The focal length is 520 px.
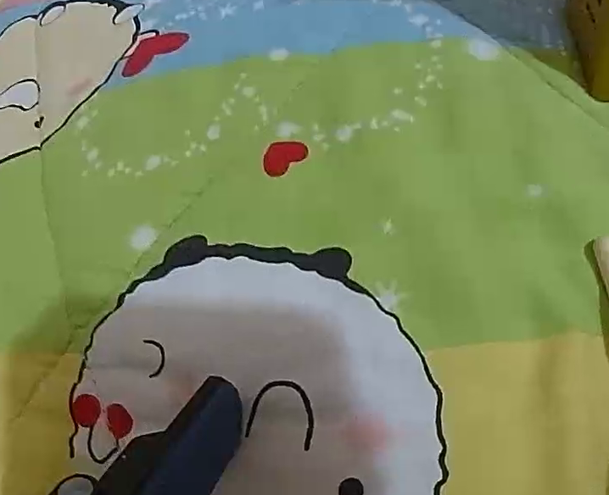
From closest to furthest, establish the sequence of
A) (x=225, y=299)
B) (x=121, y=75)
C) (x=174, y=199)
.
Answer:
1. (x=225, y=299)
2. (x=174, y=199)
3. (x=121, y=75)

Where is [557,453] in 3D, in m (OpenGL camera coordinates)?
(0.051, -0.044, -0.095)

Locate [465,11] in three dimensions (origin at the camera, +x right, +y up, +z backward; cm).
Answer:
(6.1, 9.7, -19.0)

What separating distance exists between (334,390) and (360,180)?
6.2cm

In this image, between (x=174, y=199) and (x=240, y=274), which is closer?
(x=240, y=274)

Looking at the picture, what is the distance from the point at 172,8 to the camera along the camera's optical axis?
0.241m

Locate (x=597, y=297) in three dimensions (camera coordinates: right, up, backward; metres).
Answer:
(0.070, -0.013, -0.112)

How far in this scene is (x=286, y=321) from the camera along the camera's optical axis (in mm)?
128

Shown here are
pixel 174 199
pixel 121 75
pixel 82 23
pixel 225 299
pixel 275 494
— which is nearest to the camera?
pixel 275 494

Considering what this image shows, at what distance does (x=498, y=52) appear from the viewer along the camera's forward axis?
0.563 feet

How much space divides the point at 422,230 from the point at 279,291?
41 millimetres

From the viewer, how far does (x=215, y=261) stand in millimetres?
144

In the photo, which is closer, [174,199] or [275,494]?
[275,494]

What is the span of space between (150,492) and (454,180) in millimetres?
111

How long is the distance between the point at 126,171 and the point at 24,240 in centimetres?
4.5

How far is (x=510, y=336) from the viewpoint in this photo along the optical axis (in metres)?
0.113

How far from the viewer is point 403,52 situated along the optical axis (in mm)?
180

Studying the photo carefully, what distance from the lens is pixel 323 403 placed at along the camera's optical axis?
0.114m

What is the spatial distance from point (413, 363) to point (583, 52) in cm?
13.3

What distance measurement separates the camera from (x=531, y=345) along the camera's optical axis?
11.0 centimetres

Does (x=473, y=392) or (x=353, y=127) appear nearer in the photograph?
(x=473, y=392)

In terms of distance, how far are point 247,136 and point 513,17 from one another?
4.56 inches

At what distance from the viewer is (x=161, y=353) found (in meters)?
0.130
